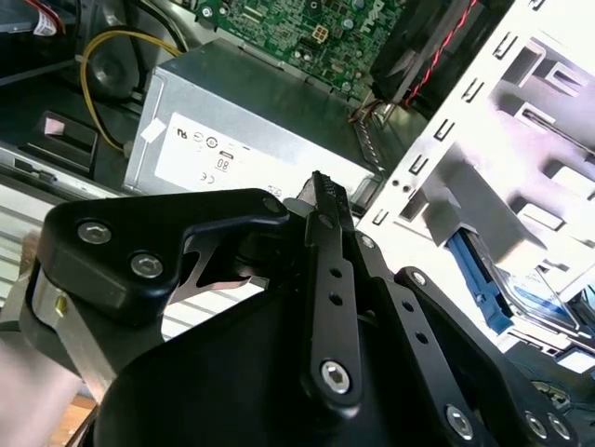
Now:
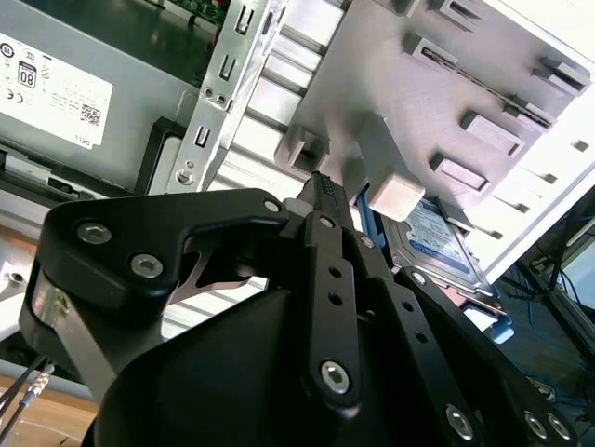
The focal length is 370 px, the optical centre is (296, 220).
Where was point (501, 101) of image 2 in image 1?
[586, 154]
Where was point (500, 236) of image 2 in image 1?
[567, 268]
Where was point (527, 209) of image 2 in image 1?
[593, 244]
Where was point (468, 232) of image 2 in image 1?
[547, 270]
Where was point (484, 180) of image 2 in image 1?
[562, 221]
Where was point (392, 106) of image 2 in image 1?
[483, 156]
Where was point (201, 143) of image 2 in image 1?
[376, 222]
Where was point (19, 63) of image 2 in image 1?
[220, 152]
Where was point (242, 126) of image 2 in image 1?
hidden
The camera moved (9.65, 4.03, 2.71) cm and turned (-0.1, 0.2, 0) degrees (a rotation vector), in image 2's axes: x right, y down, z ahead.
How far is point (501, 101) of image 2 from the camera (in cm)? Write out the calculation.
Match in image 1: (586, 154)
Lens distortion: small
Without the rotation = (586, 154) rotated by (0.1, -0.2, 0) degrees = (584, 154)
Parallax in x = 584 - 501 = 83 px
Pixels from centre = 584 - 296 = 288 px
Depth = (focal length * move right - pixels from centre * move ahead) / parallax = (370 * 9.65 - 288 * 2.71) / 83 = (3570.5 - 780.48) / 83 = 2790.02 / 83 = 33.6 cm
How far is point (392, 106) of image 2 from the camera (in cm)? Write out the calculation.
Match in image 1: (483, 156)
Lens distortion: small
Without the rotation = (483, 156) rotated by (0.1, -0.2, 0) degrees = (481, 155)
Parallax in x = 481 - 392 = 89 px
Pixels from centre = 481 - 296 = 185 px
Depth = (focal length * move right - pixels from centre * move ahead) / parallax = (370 * 9.65 - 185 * 2.71) / 89 = (3570.5 - 501.35) / 89 = 3069.15 / 89 = 34.5 cm
